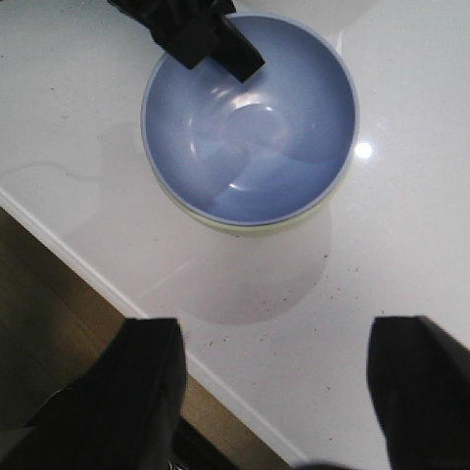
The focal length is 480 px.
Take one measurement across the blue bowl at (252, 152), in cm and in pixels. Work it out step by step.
Real size ≈ 13.5 cm
Edge pixels: (159, 178), (345, 68)
Size in pixels = √((345 - 159)² + (178 - 68)²) = 216 px
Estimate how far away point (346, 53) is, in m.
0.41
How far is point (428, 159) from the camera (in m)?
0.37
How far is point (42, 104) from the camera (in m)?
0.40
